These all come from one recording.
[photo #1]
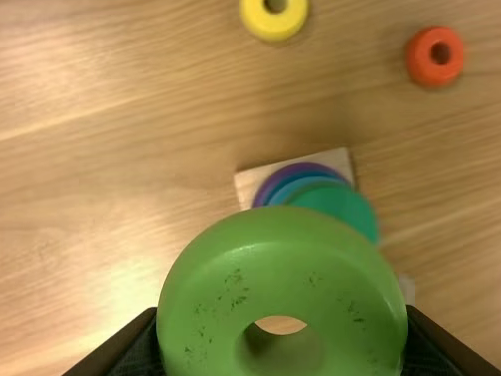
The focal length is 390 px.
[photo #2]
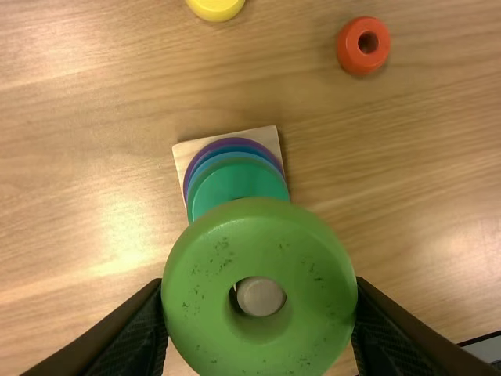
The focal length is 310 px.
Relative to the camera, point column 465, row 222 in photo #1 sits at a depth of 30.8 centimetres.
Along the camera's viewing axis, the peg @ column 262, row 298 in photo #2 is 8.3 centimetres out.
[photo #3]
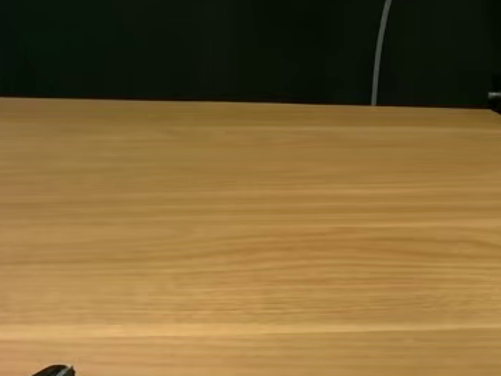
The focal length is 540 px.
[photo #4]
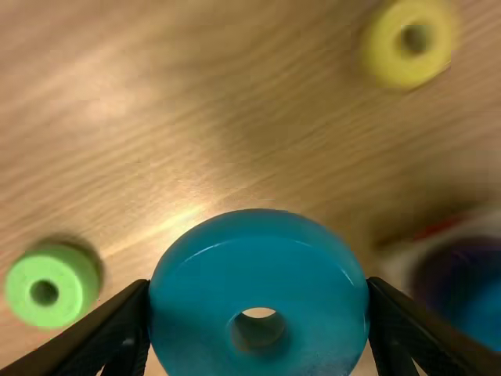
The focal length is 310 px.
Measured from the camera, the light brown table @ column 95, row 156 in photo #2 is 24.9 centimetres away.
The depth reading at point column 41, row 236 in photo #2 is 25.4 centimetres.
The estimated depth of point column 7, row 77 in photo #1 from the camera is 28.4 centimetres.
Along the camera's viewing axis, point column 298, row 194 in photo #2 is 27.5 centimetres out.
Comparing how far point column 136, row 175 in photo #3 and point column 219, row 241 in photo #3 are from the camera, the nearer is point column 219, row 241 in photo #3.
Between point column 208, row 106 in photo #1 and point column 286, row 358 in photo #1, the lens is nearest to point column 286, row 358 in photo #1.
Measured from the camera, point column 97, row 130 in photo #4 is 18.6 centimetres away.
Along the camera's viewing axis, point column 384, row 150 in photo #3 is 50.7 centimetres out.
